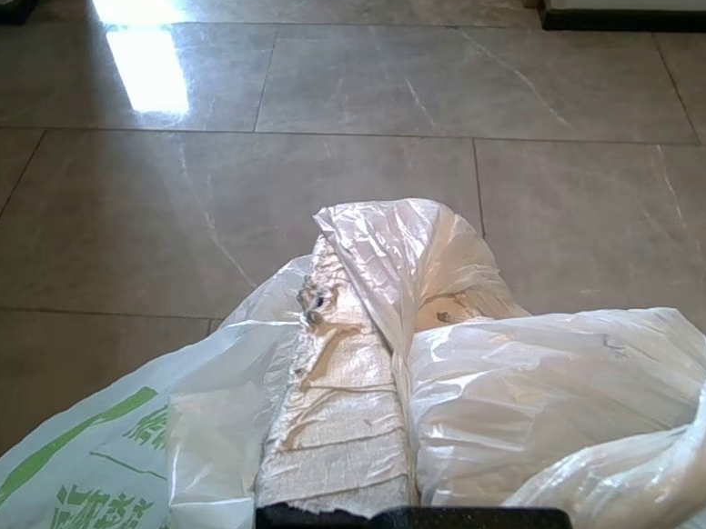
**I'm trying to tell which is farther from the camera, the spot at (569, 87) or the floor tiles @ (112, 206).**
spot at (569, 87)

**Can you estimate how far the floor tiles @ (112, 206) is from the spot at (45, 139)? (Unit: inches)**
9.7

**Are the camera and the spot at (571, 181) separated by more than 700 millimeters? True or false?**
true

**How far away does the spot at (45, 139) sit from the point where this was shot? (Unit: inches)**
42.9

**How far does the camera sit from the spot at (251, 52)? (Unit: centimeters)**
125.1

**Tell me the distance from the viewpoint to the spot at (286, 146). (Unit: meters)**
1.071

